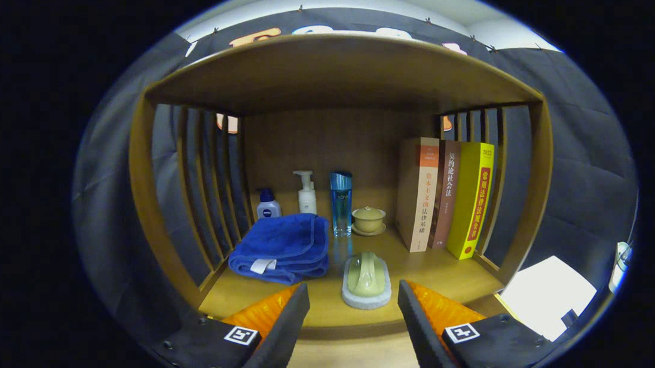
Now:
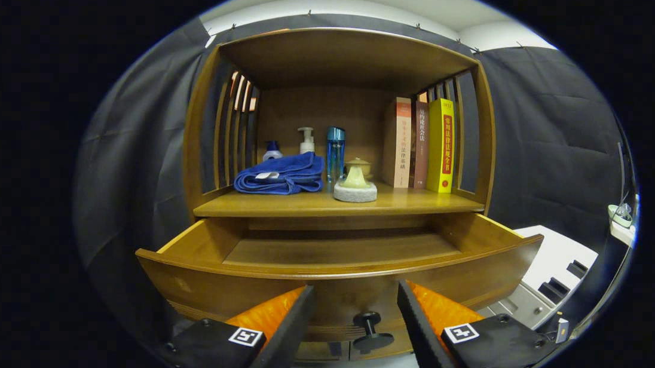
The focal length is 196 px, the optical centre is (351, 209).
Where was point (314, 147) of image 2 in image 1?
[315, 198]
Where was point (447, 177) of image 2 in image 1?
[472, 242]
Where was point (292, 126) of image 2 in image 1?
[286, 165]
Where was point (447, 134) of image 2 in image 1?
[482, 194]
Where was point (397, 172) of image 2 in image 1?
[415, 236]
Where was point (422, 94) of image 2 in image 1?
[448, 117]
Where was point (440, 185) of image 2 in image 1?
[462, 252]
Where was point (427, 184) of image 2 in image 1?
[448, 246]
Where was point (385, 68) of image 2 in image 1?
[405, 90]
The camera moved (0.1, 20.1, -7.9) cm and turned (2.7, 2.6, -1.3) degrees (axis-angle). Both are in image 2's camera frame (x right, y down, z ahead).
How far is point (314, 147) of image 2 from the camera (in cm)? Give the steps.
Same point in image 1: (315, 198)
Lens distortion: too large to triangulate
Depth ~ 59.6 cm
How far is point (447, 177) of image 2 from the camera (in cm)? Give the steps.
Same point in image 1: (472, 242)
Lens distortion: too large to triangulate
Depth ~ 44.6 cm
